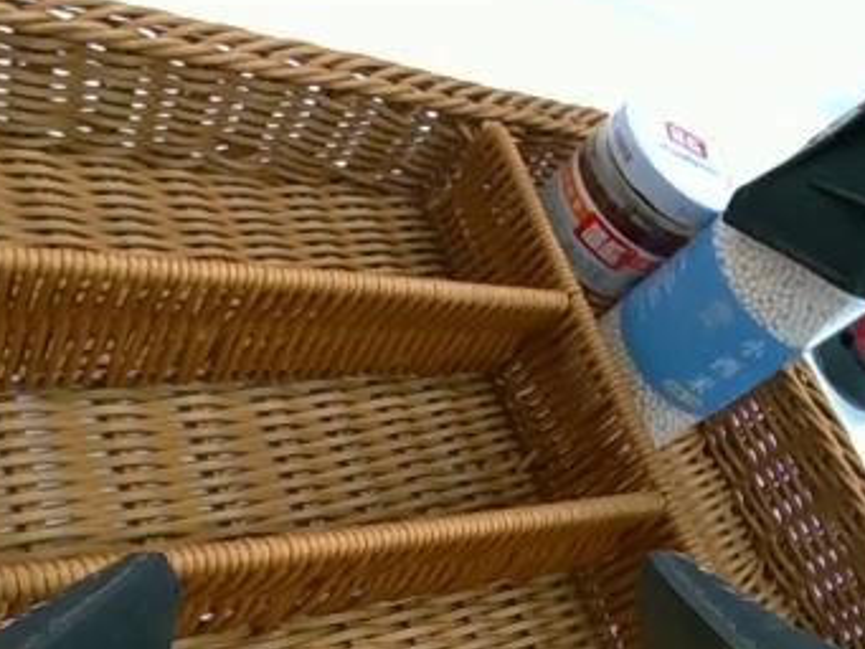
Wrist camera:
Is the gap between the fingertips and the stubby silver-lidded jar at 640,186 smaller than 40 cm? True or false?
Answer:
true
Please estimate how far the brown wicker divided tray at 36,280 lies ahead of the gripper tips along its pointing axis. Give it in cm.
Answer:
11.0 cm forward.
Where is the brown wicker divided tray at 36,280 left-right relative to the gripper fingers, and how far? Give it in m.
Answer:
0.094 m left to line up with the brown wicker divided tray at 36,280.
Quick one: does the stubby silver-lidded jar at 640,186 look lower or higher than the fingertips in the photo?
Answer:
In the photo, the stubby silver-lidded jar at 640,186 appears higher than the fingertips.
